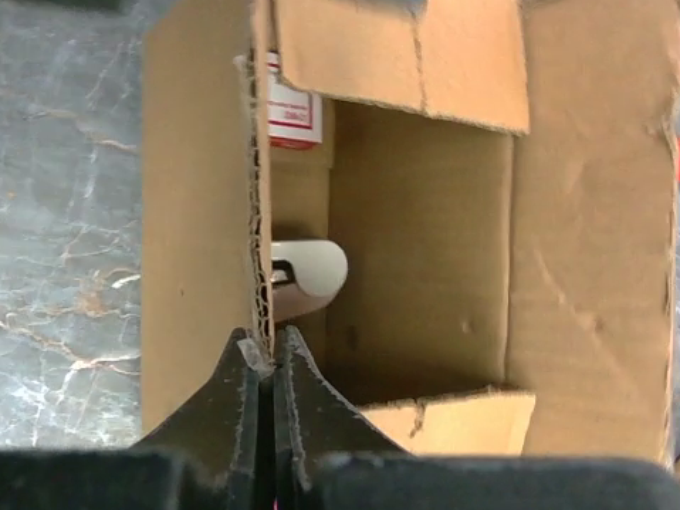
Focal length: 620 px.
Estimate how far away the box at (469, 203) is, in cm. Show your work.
Physical size ≈ 18.1 cm
Edge pixels: (144, 194), (675, 209)
Size in pixels = √((675 − 144)² + (209 − 194)²) = 531 px
Depth = focal length × physical size ÷ size in pixels = 620 × 18.1 ÷ 531 = 21.1 cm
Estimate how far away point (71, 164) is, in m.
0.265
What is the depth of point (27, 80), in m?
0.256
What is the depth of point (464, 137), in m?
0.217
